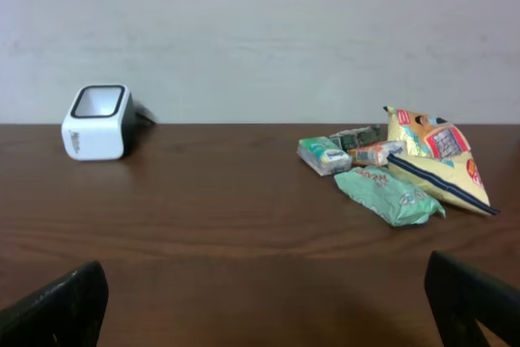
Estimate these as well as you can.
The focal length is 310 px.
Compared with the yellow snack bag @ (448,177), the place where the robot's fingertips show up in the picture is lower.
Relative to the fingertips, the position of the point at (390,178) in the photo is higher.
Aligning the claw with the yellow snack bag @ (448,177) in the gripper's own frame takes 0.22 metres to the right and 0.08 metres down.
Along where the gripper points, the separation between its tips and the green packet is 0.23 metres.
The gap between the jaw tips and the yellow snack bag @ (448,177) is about 0.34 metres.
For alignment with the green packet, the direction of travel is right.
